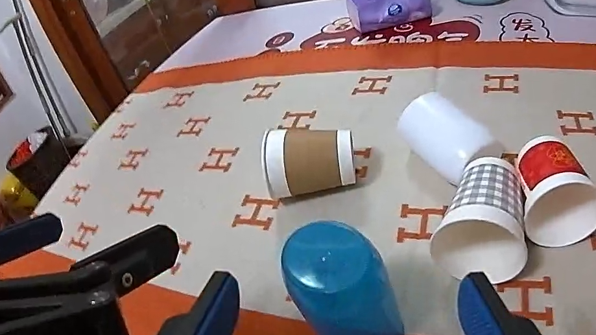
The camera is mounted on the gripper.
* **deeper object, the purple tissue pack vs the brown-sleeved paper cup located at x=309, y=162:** the purple tissue pack
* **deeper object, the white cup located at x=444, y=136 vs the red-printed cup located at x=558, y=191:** the white cup
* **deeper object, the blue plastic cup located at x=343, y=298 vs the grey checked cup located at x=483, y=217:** the grey checked cup
